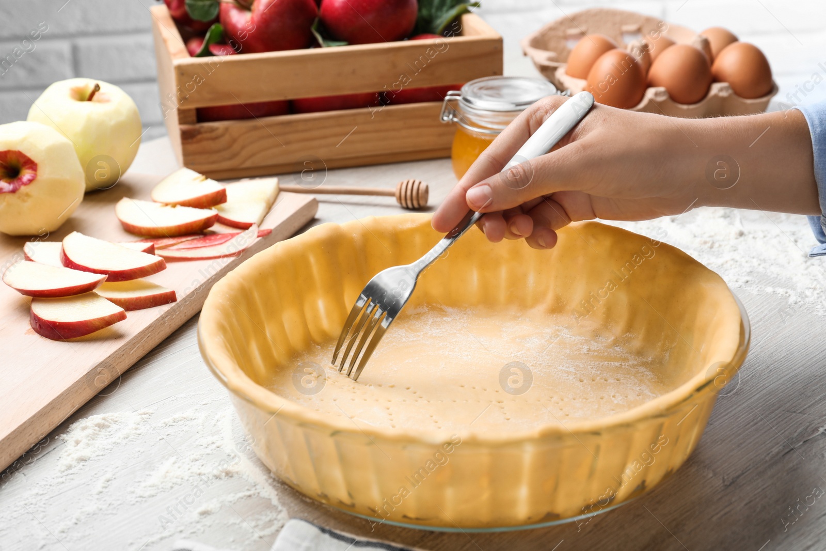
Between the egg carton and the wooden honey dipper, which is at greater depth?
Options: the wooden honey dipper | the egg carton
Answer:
the egg carton
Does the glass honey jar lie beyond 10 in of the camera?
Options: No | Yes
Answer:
Yes
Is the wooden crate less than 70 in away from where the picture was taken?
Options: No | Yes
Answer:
Yes
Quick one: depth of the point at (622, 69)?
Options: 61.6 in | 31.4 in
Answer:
31.4 in
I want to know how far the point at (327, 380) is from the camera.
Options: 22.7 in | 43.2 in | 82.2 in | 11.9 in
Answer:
22.7 in
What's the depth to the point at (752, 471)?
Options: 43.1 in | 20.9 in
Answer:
20.9 in
